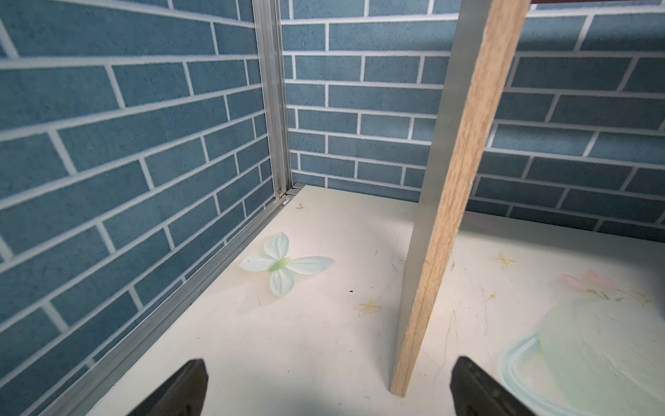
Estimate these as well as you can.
How do the spot at pixel (481, 121) and the spot at pixel (208, 204) compare, which is closer to the camera? Format: JSON
Answer: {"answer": "spot at pixel (481, 121)"}
What's the depth to the spot at pixel (177, 114) (centimetres)? No need to be exact. Format: JSON
Answer: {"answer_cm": 31}
Find the distance between the spot at pixel (91, 183) and the camera. Measure in centimetres. No need to be exact. Format: JSON
Answer: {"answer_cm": 24}
How far away from the viewer does the spot at pixel (57, 290) sit (centimetres)? No need to be exact. Format: JSON
Answer: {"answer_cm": 23}
